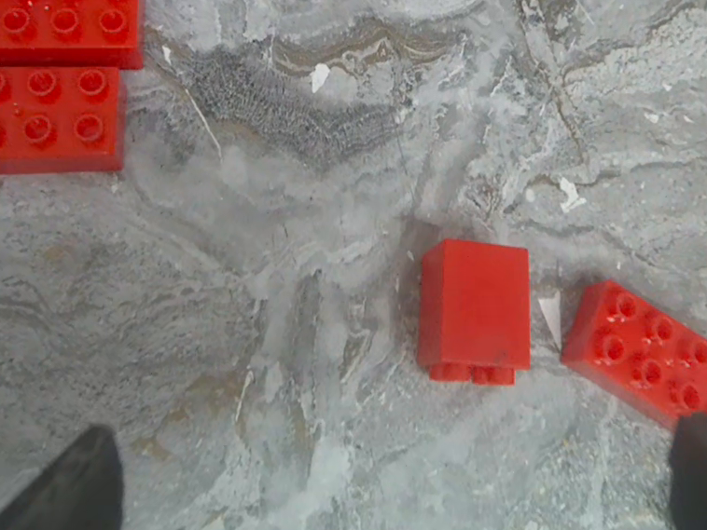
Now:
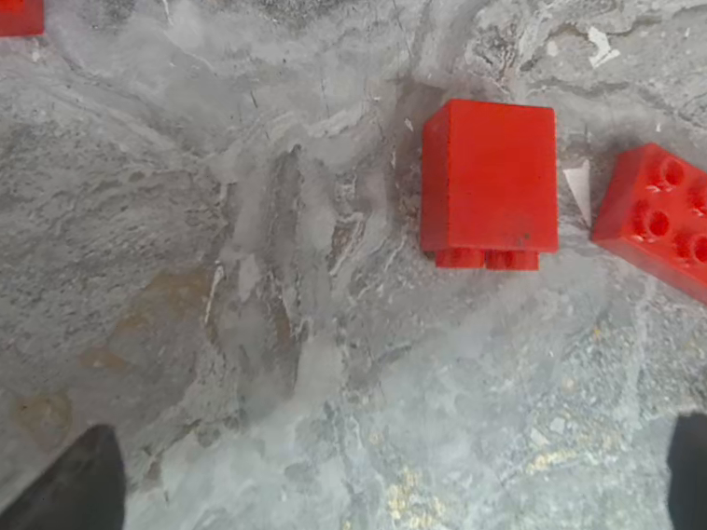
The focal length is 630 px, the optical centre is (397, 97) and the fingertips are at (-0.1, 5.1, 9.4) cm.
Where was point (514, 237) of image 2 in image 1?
[494, 355]
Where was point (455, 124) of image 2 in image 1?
[448, 257]
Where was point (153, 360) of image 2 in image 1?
[191, 451]
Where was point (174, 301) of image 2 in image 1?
[212, 400]
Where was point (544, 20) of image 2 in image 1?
[523, 171]
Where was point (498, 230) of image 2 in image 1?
[481, 349]
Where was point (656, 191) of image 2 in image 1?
[612, 321]
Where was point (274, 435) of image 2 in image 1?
[288, 524]
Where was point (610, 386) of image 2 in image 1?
[577, 494]
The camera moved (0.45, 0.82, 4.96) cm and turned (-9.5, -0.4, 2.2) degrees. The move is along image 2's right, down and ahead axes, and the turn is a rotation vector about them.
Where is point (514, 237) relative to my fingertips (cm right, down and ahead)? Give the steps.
Match in image 1: (494, 355)
Lens distortion: small
With the camera's turn undone = (494, 355) rotated by (9.5, 0.4, -2.2) degrees = (501, 236)
Parallax in x = 501 − 514 = -13 px
Pixels from centre = 501 − 397 = 104 px
Depth = (focal length × move right − pixels from centre × move ahead) / parallax = (630 × 0.45 − 104 × 4.96) / (-13) = (283.5 − 515.84) / (-13) = -232.34 / (-13) = 17.9 cm
Right of the camera ≈ 3.3 cm
Down from the camera ≈ 3.7 cm
Offset = (right, down, depth) − fingertips = (3.3, 3.7, 17.9) − (-0.1, 5.1, 9.4) = (3.4, -1.4, 8.5) cm
Between the fingers? no
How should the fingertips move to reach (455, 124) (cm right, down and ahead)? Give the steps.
Match in image 1: (448, 257)
Lens distortion: small, but non-square pixels can throw off triangulation
Depth ≈ 17.5 cm
Right of the camera = (x − centre x) × depth / focal length = (455 − 397) × 17.5 / 630 = 1.6 cm
Down from the camera = (y − centre y) × depth / focal length = (124 − 97) × 17.5 / 630 = 0.8 cm
Offset = (right, down, depth) − fingertips = (1.6, 0.8, 17.5) − (-0.1, 5.1, 9.4) = (1.7, -4.3, 8.1) cm
Between the fingers? no
